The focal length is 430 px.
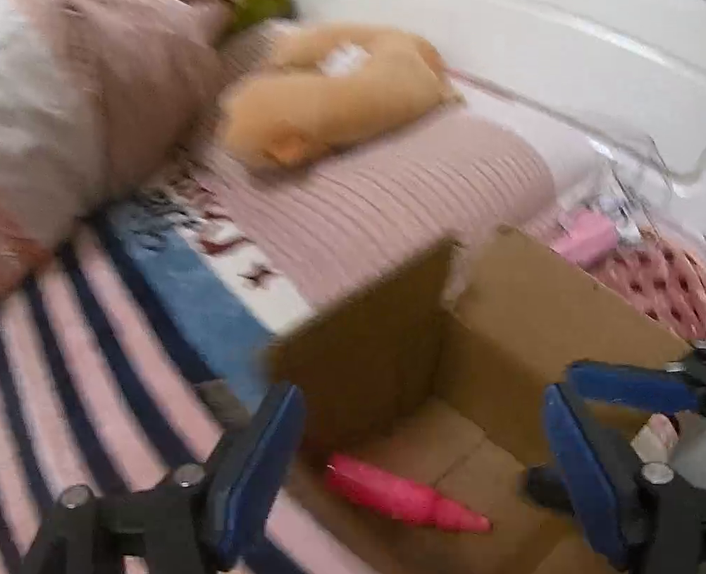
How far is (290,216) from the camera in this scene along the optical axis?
0.452m

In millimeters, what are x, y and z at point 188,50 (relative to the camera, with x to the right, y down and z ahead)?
(-221, -293, 464)

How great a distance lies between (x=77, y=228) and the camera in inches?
20.69

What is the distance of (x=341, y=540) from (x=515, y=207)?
347 millimetres

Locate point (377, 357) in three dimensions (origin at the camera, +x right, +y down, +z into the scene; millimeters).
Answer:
(14, 42, 259)

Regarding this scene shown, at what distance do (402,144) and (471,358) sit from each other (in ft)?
0.913

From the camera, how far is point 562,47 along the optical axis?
506 mm

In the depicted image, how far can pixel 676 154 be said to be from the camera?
0.454 meters

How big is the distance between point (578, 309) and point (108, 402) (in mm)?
397

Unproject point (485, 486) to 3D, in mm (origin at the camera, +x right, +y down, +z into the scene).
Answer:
(97, 156, 297)

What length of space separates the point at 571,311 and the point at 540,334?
24 mm

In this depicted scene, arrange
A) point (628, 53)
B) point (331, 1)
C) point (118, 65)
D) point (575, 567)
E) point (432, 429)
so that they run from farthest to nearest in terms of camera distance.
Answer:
point (331, 1)
point (628, 53)
point (118, 65)
point (432, 429)
point (575, 567)

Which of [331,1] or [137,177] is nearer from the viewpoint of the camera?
[137,177]

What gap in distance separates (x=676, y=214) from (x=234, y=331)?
59.8 centimetres

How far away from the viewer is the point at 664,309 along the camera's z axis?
0.402 meters

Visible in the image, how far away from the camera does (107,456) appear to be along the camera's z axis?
31.3cm

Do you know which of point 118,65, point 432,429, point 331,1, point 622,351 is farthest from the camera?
point 331,1

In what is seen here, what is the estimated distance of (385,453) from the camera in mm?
320

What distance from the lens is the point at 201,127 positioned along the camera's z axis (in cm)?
58.1

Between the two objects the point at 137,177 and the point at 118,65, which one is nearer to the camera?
the point at 118,65

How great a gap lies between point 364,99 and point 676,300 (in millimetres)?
440

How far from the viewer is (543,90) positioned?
0.560 meters

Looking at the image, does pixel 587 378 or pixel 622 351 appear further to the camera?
pixel 622 351
